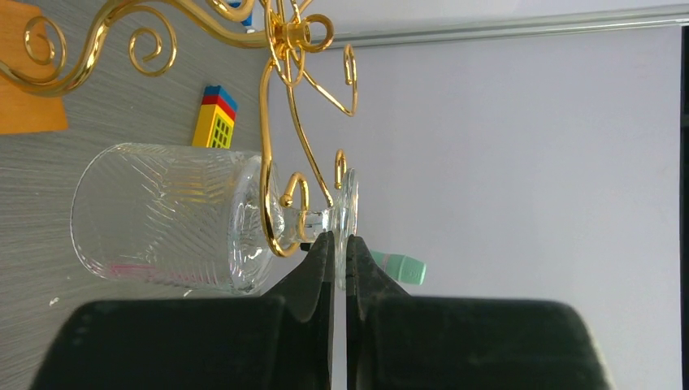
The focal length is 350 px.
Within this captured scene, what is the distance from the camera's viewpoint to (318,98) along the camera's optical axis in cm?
90.3

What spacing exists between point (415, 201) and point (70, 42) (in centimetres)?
68.3

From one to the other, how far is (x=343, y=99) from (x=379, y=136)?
13.4 centimetres

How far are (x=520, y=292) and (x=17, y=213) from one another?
86.7 cm

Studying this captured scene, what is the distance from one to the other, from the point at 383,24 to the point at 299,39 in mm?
715

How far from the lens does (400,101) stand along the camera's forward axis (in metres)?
0.86

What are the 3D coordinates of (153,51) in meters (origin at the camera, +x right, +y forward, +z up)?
(-0.284, 0.516, 0.214)

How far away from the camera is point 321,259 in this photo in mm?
110

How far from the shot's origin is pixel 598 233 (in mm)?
755

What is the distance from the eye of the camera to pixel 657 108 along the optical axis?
73.9 cm

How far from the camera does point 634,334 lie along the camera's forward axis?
73.4cm

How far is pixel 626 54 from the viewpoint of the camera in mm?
755

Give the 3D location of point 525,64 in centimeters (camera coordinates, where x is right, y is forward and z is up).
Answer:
(41.5, 79.9, 30.1)

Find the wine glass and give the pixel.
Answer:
(166, 218)

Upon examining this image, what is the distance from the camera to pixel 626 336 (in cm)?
73.7

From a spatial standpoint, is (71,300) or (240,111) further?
(240,111)

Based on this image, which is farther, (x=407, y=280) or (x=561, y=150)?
(x=561, y=150)

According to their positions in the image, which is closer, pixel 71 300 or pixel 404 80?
pixel 71 300
